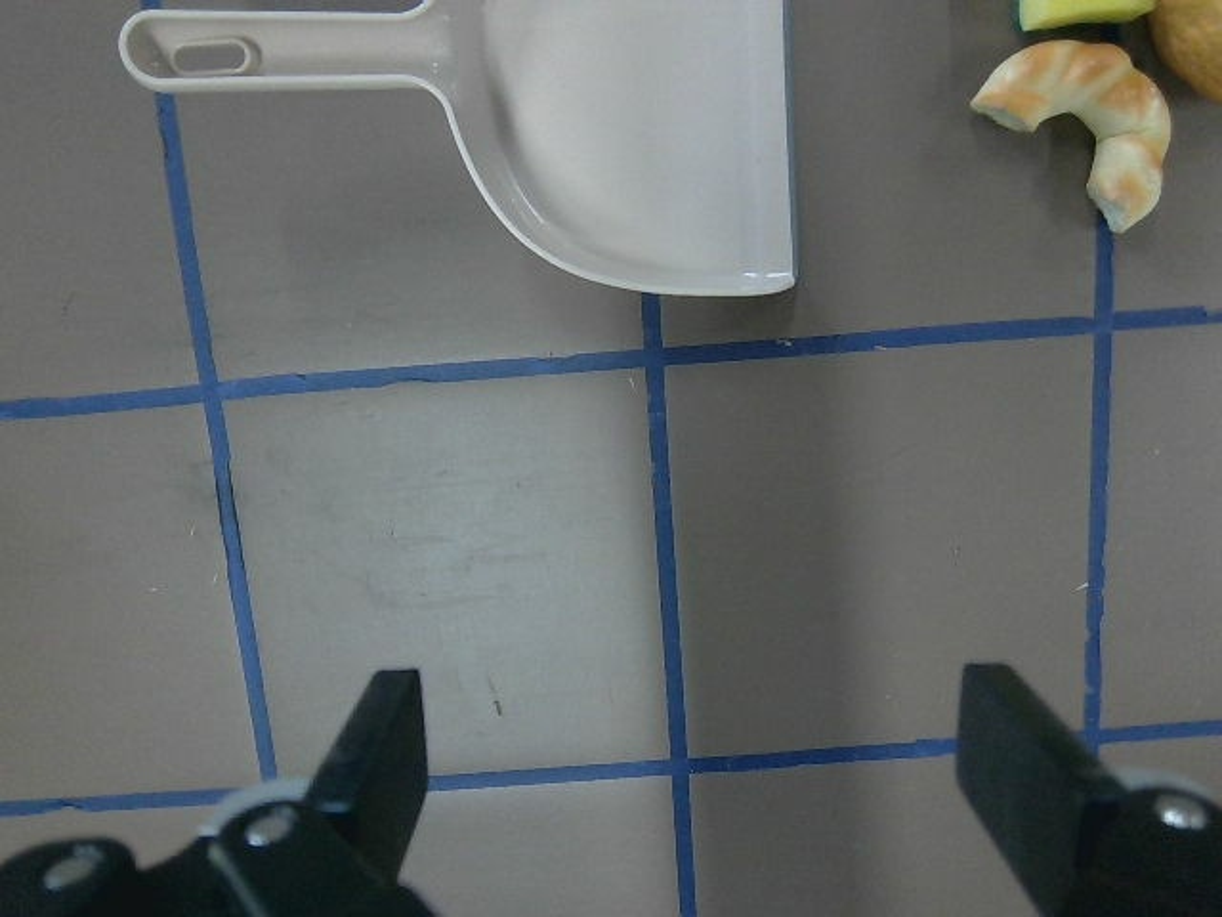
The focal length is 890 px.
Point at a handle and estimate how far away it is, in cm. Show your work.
Location: (176, 48)
Edges: (121, 50), (449, 43)
Apparent span = √((449 − 121)² + (50 − 43)²) = 328 px
Physical span ≈ 13.1 cm
Depth = focal length × physical span ÷ apparent span = 890 × 13.1 ÷ 328 = 35.5 cm
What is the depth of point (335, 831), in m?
0.10
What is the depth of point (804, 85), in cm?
45.0
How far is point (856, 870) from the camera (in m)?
0.53
